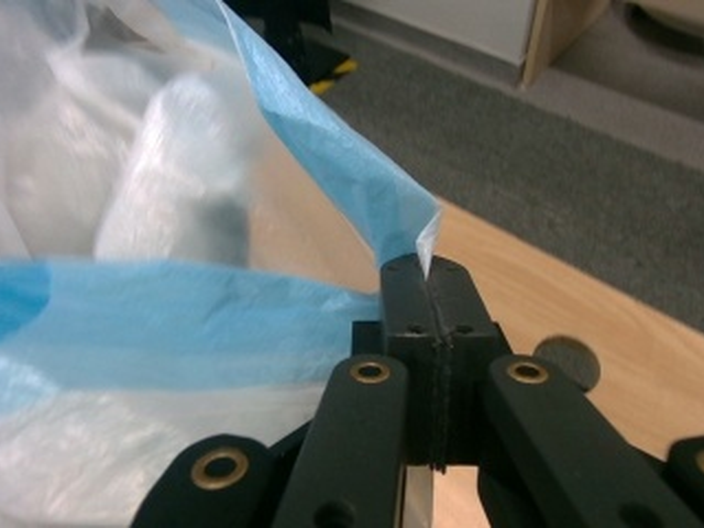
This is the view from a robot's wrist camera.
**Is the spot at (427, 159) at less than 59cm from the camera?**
No.

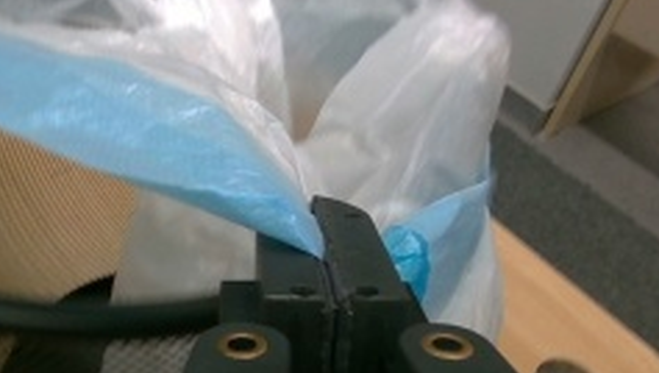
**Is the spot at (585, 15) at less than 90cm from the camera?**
No.

